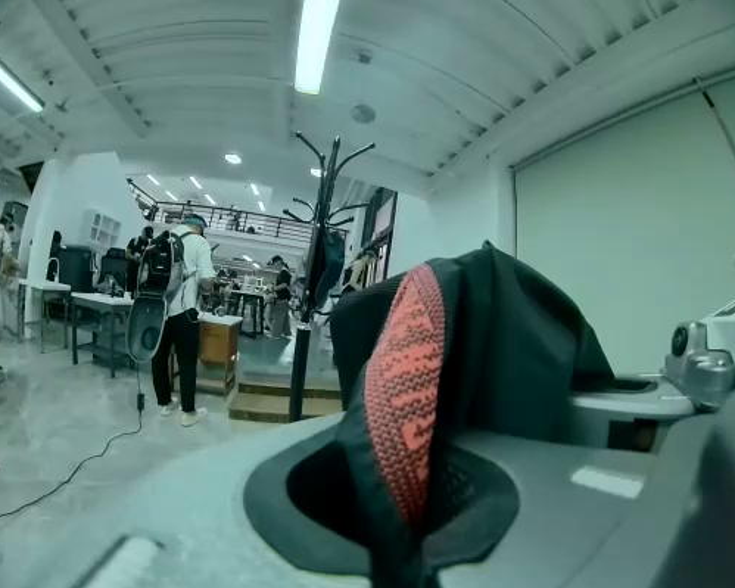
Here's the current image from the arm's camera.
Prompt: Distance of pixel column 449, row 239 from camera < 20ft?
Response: Yes.

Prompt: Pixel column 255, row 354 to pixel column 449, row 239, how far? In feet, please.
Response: 9.3

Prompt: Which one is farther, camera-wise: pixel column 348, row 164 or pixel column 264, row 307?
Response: pixel column 264, row 307

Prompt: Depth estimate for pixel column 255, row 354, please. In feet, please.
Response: 9.0

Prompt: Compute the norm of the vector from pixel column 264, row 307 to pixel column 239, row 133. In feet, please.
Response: 9.0

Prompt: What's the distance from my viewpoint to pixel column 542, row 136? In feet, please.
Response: 4.4

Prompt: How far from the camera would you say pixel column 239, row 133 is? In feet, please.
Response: 6.7

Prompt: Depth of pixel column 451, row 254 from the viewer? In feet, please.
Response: 7.6

